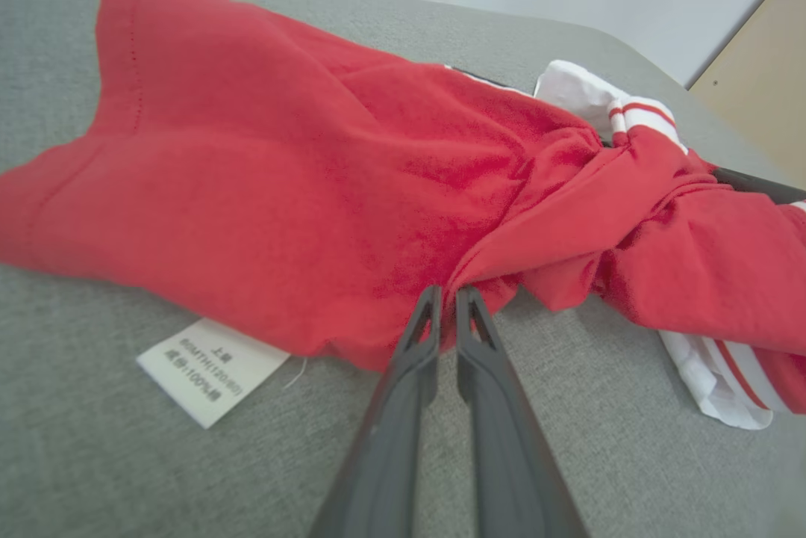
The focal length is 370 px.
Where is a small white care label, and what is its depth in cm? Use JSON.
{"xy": [209, 370], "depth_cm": 10.0}
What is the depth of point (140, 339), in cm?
9.8
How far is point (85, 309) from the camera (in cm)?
9.7
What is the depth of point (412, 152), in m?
0.128
